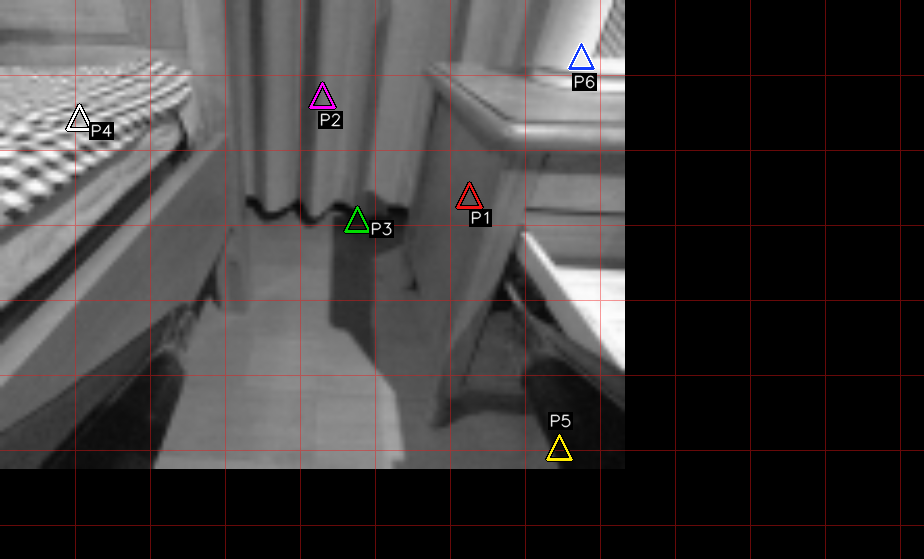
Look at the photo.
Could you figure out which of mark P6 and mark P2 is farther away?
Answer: Mark P2
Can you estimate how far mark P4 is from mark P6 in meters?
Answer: ~0.577 m
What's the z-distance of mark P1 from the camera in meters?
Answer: ~0.477 m
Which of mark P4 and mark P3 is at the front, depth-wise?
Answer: Mark P4
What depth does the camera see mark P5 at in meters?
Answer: ~0.083 m
